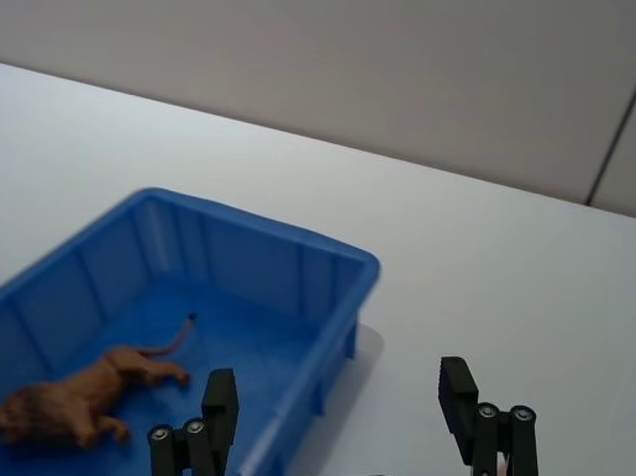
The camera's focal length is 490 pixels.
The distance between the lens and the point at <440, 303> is 357 millimeters.
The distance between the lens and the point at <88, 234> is 298 millimeters.
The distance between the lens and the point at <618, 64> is 395 millimeters.
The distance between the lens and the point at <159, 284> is 360 millimeters.
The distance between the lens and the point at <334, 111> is 540 millimeters.
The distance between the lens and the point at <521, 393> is 298 millimeters.
